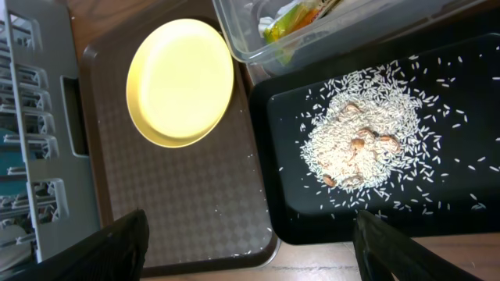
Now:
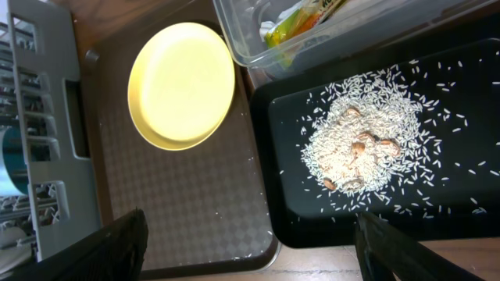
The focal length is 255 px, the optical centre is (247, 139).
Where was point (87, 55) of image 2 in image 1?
[84, 52]
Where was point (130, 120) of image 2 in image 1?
[129, 117]
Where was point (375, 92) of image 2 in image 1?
[374, 88]
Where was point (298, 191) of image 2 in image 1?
[297, 188]
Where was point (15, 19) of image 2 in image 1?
[12, 16]
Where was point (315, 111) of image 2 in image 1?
[314, 107]
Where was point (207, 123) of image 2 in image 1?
[206, 120]
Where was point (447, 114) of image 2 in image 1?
[446, 110]
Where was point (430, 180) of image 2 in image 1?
[429, 176]
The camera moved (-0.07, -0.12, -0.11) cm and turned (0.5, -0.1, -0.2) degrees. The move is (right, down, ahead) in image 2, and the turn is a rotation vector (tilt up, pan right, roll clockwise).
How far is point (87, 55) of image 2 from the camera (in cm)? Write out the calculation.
Same point in image 1: (84, 52)
Lens distortion: small
With the camera's turn undone = (84, 52) rotated by (-0.5, 0.1, 0.2) degrees = (85, 54)
Shift in x = 85 - 87 = -2 px, too small to triangulate
Depth ≈ 45.8 cm
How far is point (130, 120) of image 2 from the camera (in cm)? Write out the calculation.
Same point in image 1: (129, 117)
Lens distortion: small
With the camera's turn undone = (129, 117) rotated by (-0.5, 0.1, 0.2) degrees = (130, 119)
Shift in y = 119 - 120 = -1 px, too small to triangulate
Depth ≈ 41.9 cm
